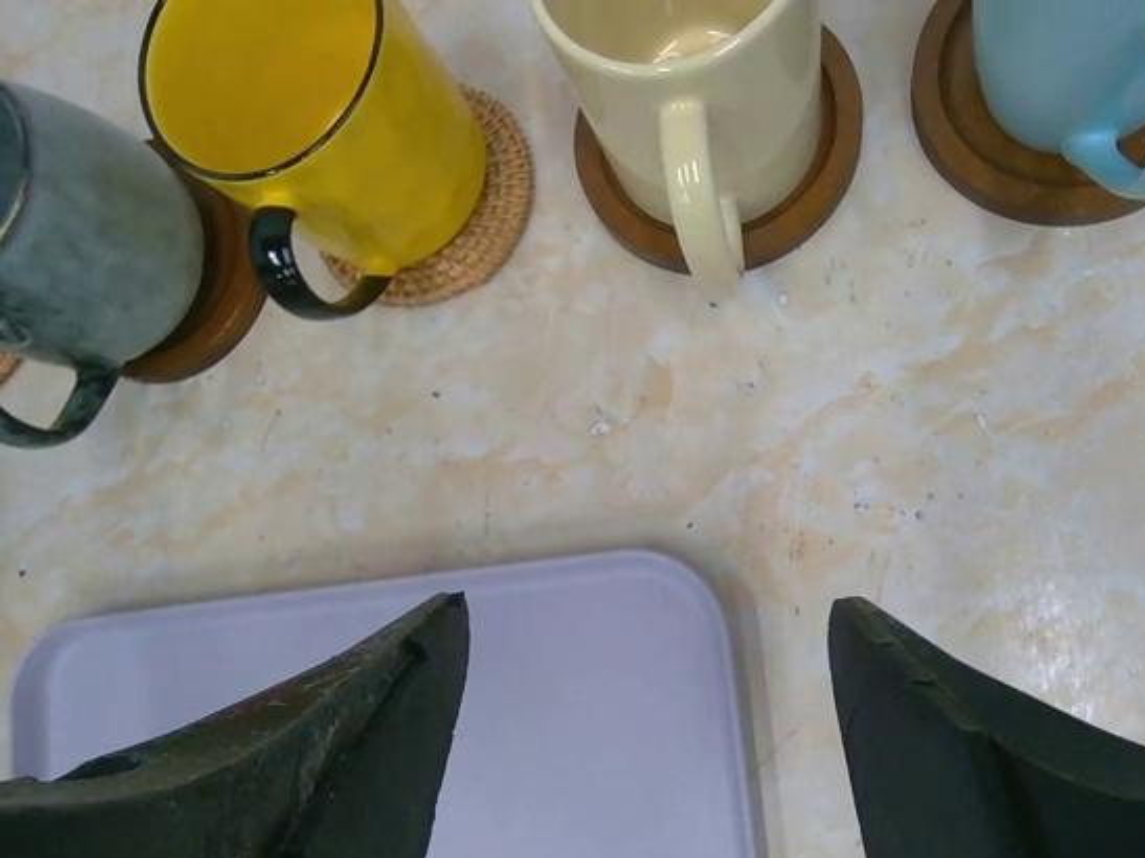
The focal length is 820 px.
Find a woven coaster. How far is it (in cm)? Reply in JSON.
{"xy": [482, 250], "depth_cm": 32.6}
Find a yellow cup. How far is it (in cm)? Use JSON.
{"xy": [315, 109], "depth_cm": 28.0}
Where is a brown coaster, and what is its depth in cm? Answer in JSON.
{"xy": [1030, 187], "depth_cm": 28.2}
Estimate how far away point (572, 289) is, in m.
0.323
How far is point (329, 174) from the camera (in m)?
0.256
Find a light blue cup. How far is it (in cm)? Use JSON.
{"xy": [1076, 74], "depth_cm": 23.0}
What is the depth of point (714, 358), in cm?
30.8
